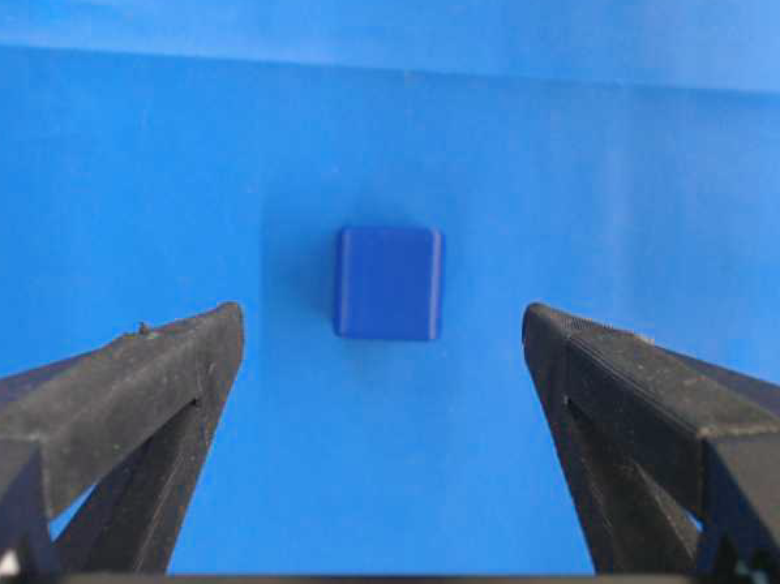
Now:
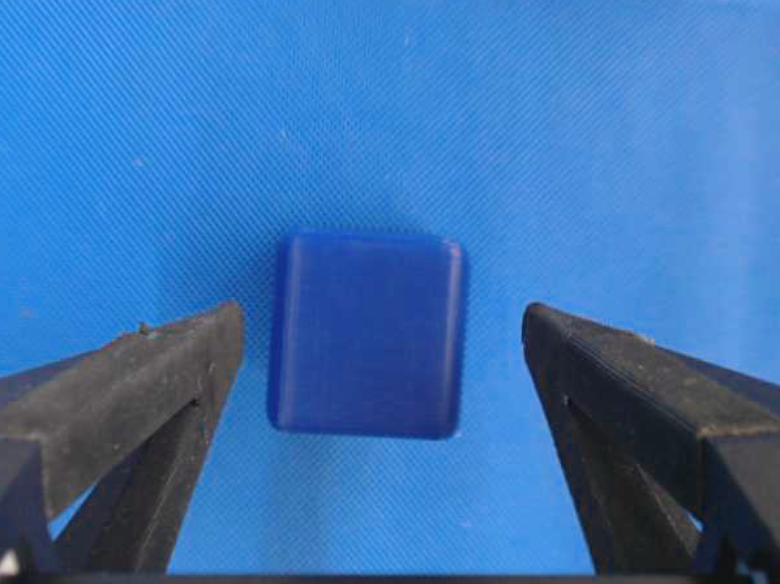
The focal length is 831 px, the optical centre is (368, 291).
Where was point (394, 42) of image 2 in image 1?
[396, 129]
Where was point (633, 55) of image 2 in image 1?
[538, 133]
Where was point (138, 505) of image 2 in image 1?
on the gripper
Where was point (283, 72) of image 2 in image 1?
[332, 148]
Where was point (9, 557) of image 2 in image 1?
on the gripper
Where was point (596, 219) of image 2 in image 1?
[519, 231]
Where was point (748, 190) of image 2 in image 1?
[611, 212]
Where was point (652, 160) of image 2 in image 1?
[552, 195]
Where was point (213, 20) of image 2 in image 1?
[291, 119]
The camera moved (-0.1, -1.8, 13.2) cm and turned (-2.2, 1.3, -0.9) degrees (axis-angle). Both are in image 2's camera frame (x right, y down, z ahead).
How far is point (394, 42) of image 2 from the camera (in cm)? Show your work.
Match in image 1: (396, 129)
Lens distortion: small
With the camera's turn undone = (396, 129) rotated by (2.2, -1.3, 0.9) degrees = (380, 96)
Shift in y = 96 - 42 = 54 px
Pixels from centre = 96 - 291 = -195 px
Depth = (focal length × move down - pixels from centre × move ahead) / shift = (831 × (-1.8) - (-195) × 13.2) / 54 = (-1495.8 - (-2574)) / 54 = 1078.2 / 54 = 20.0 cm
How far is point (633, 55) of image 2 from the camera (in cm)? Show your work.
Match in image 1: (538, 133)
Lens distortion: small
With the camera's turn undone = (538, 133) rotated by (2.2, -1.3, 0.9) degrees = (522, 103)
Shift in x = 522 - 633 = -111 px
Pixels from centre = 522 - 368 = 154 px
Depth = (focal length × move right - pixels from centre × move ahead) / shift = (831 × (-0.1) - 154 × 13.2) / (-111) = (-83.1 - 2032.8) / (-111) = -2115.9 / (-111) = 19.1 cm
